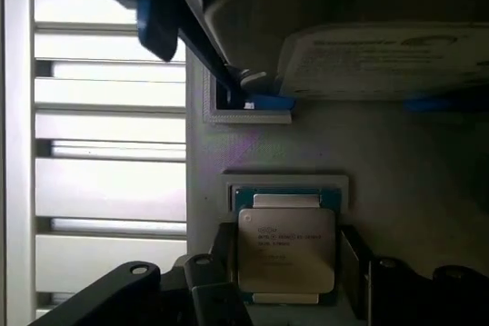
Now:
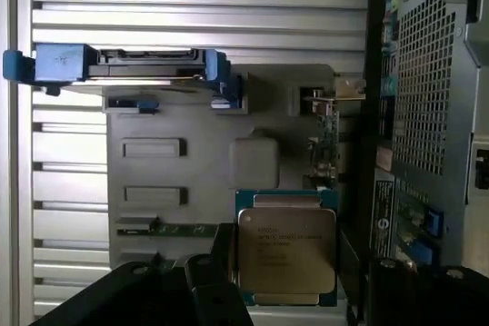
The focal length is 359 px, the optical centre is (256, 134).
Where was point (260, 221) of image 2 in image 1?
moved
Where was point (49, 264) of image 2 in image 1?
out of view
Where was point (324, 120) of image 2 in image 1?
out of view
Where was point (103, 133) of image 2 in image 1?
[176, 161]
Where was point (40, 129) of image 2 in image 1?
[49, 152]
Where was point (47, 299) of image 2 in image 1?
out of view
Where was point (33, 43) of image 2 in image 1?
out of view
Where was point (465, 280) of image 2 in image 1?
on the gripper
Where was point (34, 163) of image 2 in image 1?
[37, 217]
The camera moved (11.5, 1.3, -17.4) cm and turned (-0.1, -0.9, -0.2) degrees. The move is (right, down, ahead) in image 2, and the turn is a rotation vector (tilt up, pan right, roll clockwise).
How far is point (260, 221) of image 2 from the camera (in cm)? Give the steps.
Same point in image 1: it moved, so can't triangulate
Depth ≈ 13.7 cm
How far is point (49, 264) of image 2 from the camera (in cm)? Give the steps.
Same point in image 1: out of view, so can't triangulate
Depth ≈ 36.4 cm
